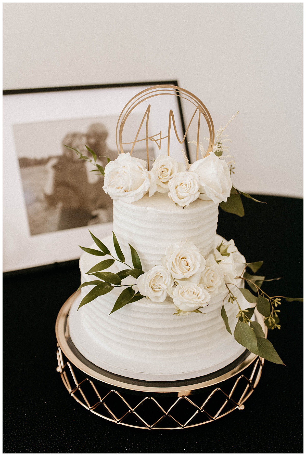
Query: Could you estimate how far pixel column 72, row 264 is from the camera? I need it in centimeters. Roughly is fine. Digits only.
Result: 110
Query: Find the real distance, not the image one, between the white photo mat near column 13, row 183 and pixel column 61, row 220. I need it in centimeters. Roughly is fine. Digits only.
Result: 14
Query: Can you estimate how far pixel column 0, row 199 is from pixel column 72, row 264? I need it in centimeters. Roughly is fine. Digits only.
Result: 22
Query: Looking at this photo, is pixel column 29, row 375 farther from the camera than pixel column 0, row 199?
Result: No
Query: the white photo mat further than 200 centimetres from cam
Result: No
